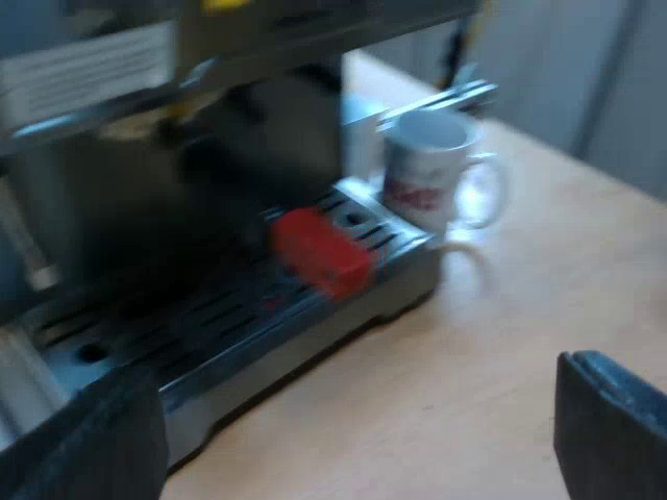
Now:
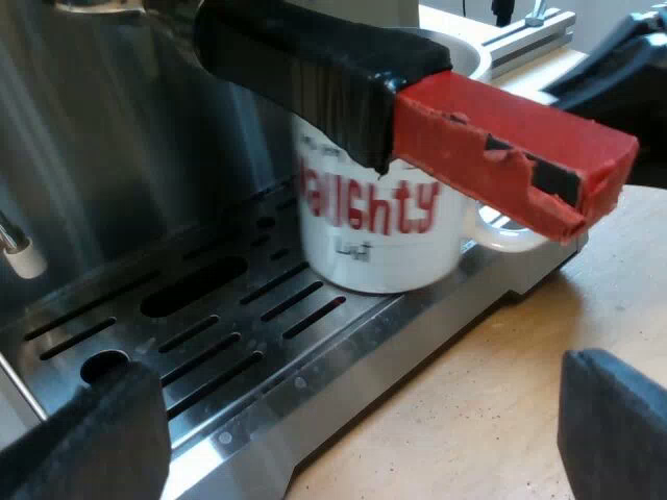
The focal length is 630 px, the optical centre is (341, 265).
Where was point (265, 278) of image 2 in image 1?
[205, 297]
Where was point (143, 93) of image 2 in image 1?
[128, 169]
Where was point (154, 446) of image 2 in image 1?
on the gripper
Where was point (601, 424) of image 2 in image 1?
on the gripper
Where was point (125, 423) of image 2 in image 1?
on the gripper
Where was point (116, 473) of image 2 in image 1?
on the gripper
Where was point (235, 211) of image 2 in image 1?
[187, 247]
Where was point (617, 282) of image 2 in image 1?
[460, 311]
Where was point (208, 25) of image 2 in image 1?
[177, 164]
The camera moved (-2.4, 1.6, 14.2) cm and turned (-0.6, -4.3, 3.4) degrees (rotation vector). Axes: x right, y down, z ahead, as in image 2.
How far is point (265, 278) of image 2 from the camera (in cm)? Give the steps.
In image 1: (205, 297)
Lens distortion: small
Without the rotation = (205, 297) rotated by (0.6, 4.3, -3.4) degrees = (256, 297)
Parallax in y = 297 - 278 = 19 px
Pixels from centre = 297 - 265 = 32 px
Depth = (focal length * move down - pixels from centre * move ahead) / parallax = (630 * 1.6 - 32 * 14.2) / 19 = (1008 - 454.4) / 19 = 553.6 / 19 = 29.1 cm
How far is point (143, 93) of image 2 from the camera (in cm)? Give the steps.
In image 1: (128, 169)
Lens distortion: small
Without the rotation = (128, 169) rotated by (0.6, 4.3, -3.4) degrees = (174, 176)
Parallax in y = 176 - 93 = 83 px
Pixels from centre = 176 - 265 = -89 px
Depth = (focal length * move down - pixels from centre * move ahead) / parallax = (630 * 1.6 - (-89) * 14.2) / 83 = (1008 - (-1263.8)) / 83 = 2271.8 / 83 = 27.4 cm
